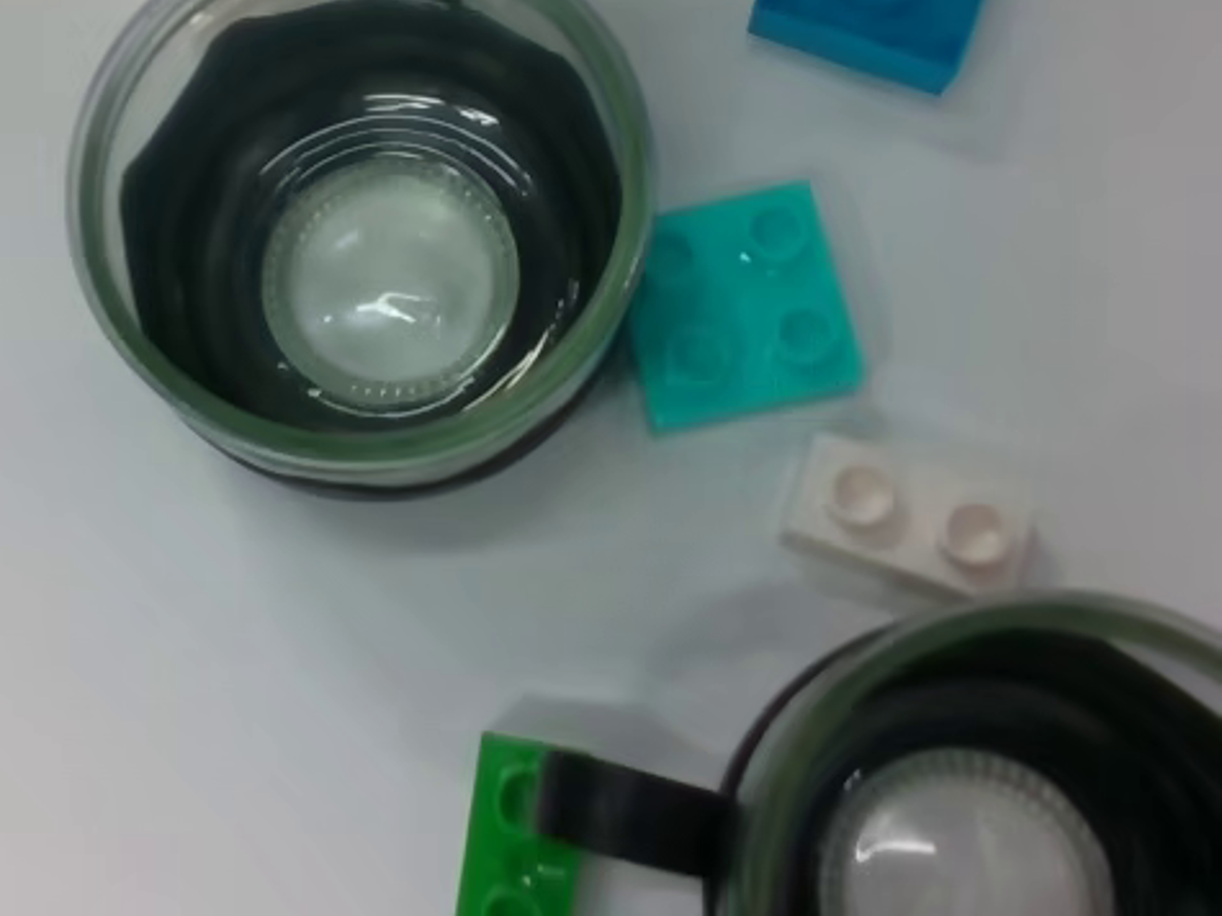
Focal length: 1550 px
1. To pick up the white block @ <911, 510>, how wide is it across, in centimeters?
1.6 cm
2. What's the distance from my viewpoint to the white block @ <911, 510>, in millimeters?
225 mm
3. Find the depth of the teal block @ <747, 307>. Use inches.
9.3 in
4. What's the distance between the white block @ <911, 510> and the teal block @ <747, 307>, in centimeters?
3.7 cm
